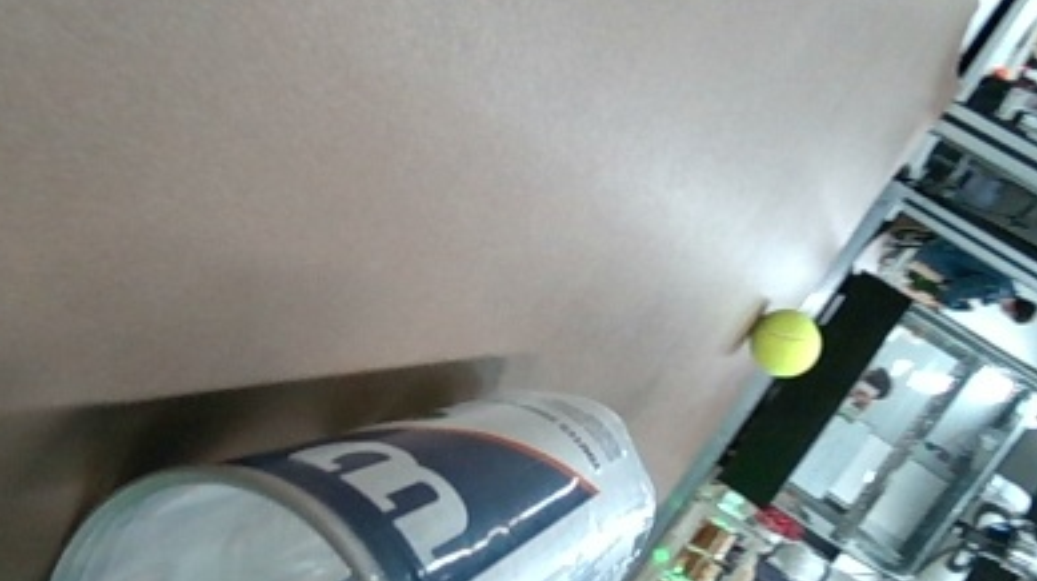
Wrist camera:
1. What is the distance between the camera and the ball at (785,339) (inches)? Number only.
34.9
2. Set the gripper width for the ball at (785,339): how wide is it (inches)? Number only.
2.3
